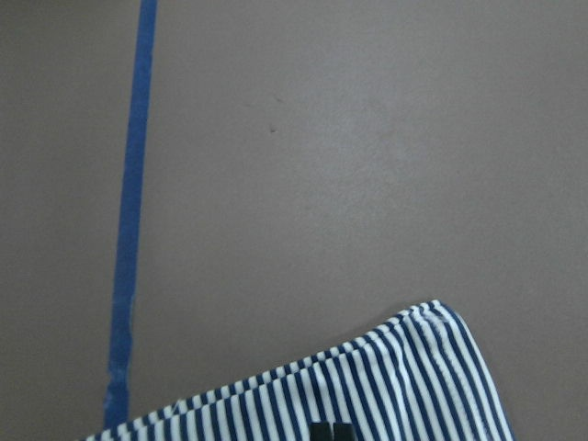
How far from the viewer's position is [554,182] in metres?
0.251

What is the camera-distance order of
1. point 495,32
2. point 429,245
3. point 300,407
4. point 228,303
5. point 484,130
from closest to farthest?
point 300,407
point 228,303
point 429,245
point 484,130
point 495,32

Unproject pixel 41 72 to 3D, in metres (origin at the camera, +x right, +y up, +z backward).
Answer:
(-0.144, 0.084, -0.241)

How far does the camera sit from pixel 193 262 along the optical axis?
209 mm

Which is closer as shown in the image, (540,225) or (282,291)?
(282,291)

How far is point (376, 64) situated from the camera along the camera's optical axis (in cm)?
27.0

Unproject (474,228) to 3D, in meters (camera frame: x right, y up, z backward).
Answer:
(0.099, -0.005, -0.234)

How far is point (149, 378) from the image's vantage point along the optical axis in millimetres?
187

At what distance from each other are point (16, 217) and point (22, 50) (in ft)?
0.349

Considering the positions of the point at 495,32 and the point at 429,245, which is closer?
the point at 429,245

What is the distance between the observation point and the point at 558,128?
26.7cm

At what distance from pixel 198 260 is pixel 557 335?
7.28 inches

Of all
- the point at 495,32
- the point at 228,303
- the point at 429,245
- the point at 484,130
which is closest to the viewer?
the point at 228,303

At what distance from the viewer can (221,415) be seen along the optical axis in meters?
0.180

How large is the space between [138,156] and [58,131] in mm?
45

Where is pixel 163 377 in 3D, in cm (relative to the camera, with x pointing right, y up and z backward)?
(-5.8, -7.0, -18.8)

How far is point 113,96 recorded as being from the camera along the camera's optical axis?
24.0 cm

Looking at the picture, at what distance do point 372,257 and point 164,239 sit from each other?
106 millimetres

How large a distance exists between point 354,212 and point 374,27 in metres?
0.136

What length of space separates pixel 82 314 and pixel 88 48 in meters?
0.157

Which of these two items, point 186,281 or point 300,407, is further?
point 186,281

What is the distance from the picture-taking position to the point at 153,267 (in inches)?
8.10

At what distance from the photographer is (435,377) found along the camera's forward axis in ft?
0.637
